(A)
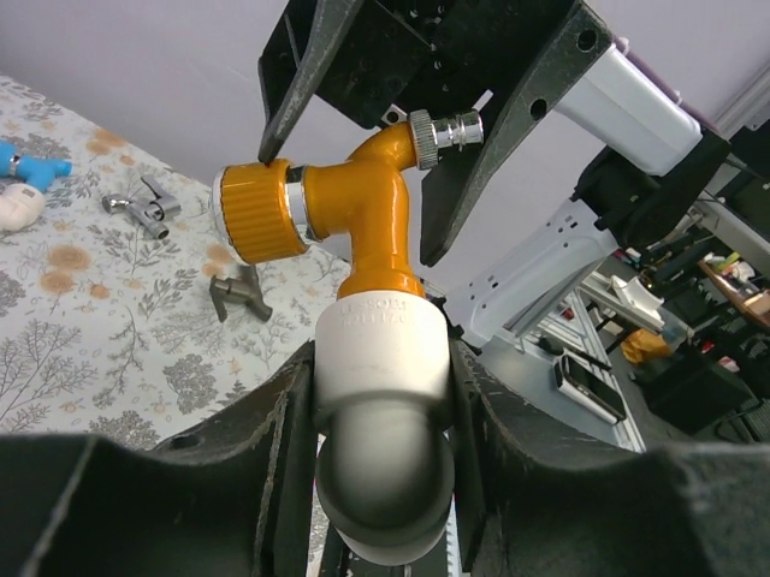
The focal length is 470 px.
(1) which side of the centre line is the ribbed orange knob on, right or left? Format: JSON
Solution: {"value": "left"}
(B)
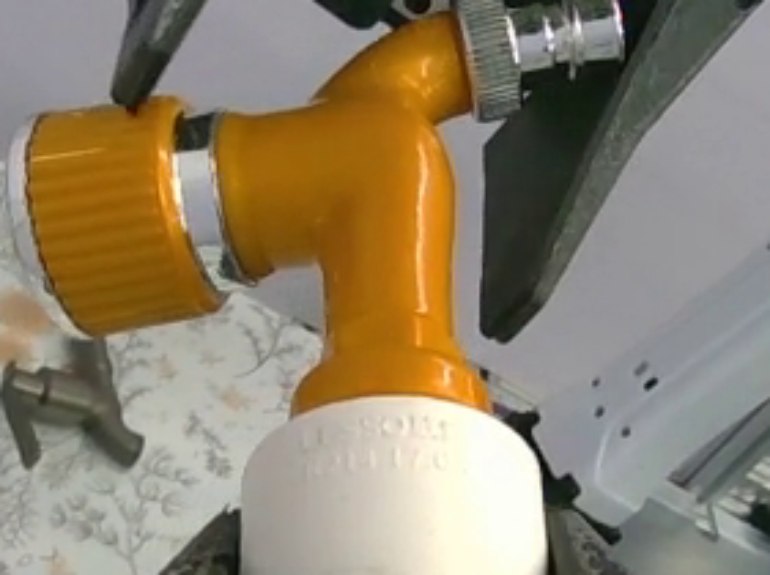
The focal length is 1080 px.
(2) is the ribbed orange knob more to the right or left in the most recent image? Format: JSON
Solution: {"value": "left"}
